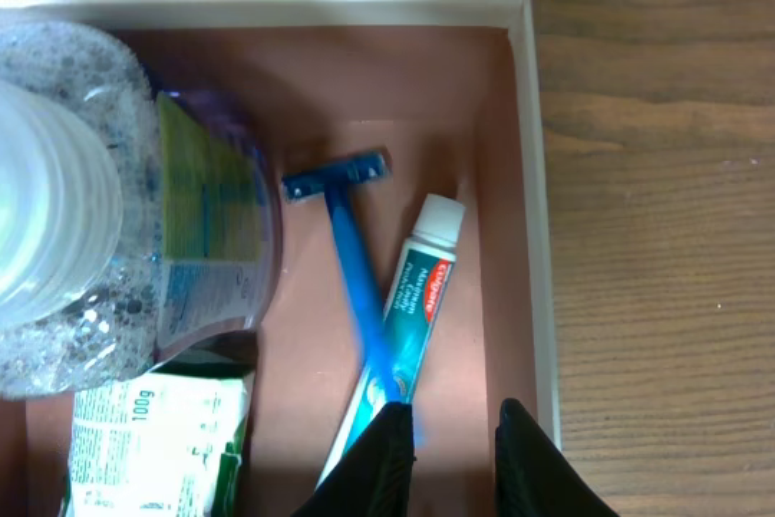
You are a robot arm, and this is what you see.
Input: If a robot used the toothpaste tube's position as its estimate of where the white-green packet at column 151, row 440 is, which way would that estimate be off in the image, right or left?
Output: right
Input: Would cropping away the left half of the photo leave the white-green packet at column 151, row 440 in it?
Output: no
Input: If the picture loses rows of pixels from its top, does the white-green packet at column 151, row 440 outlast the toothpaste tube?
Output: yes
